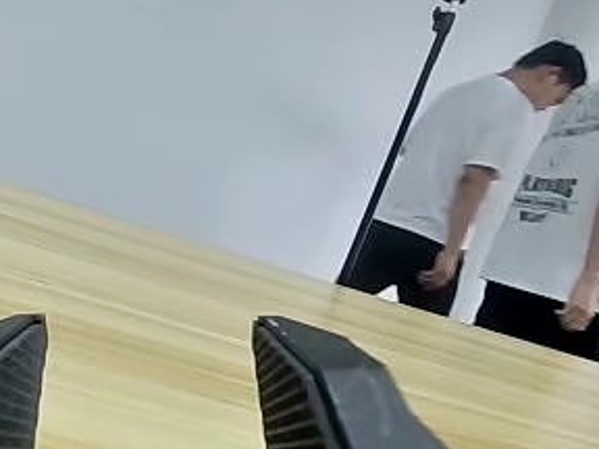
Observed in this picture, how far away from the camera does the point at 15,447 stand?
0.07m

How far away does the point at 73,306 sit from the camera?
0.42 metres

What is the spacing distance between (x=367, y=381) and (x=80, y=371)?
10.99 inches

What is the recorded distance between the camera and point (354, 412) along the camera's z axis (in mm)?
69

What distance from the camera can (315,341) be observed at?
0.09 m

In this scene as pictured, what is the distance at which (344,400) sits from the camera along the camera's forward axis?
2.77 inches

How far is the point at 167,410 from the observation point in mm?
307

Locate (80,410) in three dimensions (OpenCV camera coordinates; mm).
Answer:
(-99, 85, 269)

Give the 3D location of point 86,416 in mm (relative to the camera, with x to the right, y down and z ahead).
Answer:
(-95, 87, 266)

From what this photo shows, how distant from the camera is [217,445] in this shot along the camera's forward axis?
11.42 inches

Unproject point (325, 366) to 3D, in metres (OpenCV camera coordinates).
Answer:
(0.003, 0.017, 0.076)

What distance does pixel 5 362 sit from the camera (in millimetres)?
73

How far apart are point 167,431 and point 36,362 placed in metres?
0.21

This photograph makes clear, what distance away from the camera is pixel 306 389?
0.242ft
